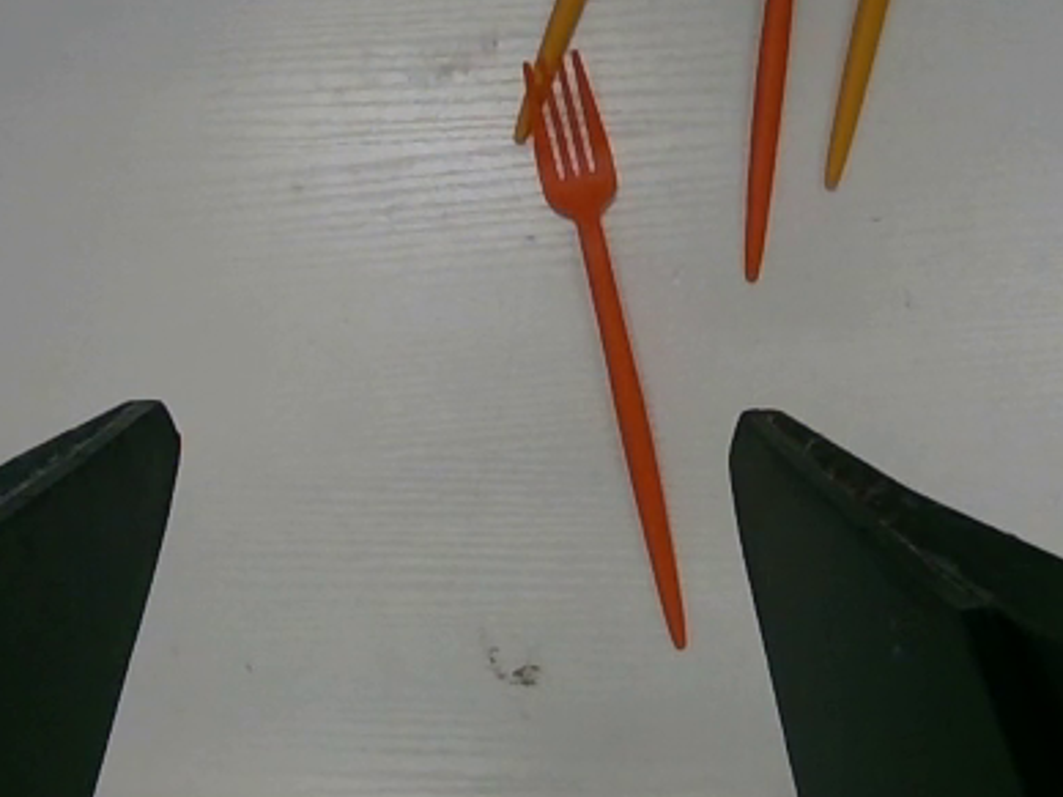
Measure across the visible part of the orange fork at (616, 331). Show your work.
Physical span: about 15.8 cm
Endpoints: (553, 78), (681, 591)
Span in the image = sqrt((681 - 553)^2 + (591 - 78)^2) = 529 px
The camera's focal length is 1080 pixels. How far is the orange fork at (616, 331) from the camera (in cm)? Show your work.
Distance from the camera = focal length * physical span / span in the image = 1080 * 15.8 / 529 = 32.3 cm
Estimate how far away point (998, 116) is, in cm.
31.2
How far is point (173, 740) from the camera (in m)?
0.324
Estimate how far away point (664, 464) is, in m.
0.314
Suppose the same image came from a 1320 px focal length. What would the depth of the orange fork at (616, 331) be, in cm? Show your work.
Distance from the camera = focal length * physical span / span in the image = 1320 * 15.8 / 529 = 39.4 cm
